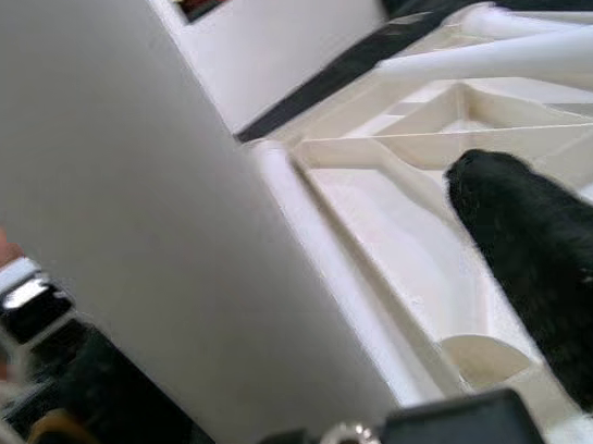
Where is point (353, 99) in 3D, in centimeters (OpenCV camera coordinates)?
(7.2, -15.7, 56.6)

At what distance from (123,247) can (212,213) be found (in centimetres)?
1.4

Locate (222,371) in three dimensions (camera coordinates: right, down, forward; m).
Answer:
(-0.012, 0.024, 0.069)

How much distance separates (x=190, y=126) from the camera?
65 mm

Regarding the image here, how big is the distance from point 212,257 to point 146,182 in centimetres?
1.5

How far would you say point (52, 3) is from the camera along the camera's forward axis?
5.1cm

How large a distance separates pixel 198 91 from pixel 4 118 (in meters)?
0.03

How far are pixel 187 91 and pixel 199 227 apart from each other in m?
0.02

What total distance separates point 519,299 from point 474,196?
0.02 m

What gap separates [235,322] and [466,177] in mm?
56

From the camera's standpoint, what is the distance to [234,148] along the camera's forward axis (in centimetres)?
7.5

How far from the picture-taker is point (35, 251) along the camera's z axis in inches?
2.41

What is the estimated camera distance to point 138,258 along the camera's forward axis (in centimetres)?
6.3

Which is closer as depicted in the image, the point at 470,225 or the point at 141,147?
the point at 141,147

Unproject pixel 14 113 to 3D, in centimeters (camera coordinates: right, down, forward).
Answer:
(-3.5, -1.4, 5.4)

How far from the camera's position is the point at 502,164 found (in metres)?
0.09

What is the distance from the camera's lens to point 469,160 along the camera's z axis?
0.310ft

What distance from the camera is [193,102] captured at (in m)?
0.07

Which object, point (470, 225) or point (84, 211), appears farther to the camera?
point (470, 225)

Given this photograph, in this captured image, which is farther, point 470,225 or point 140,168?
point 470,225

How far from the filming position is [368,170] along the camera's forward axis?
41.3cm
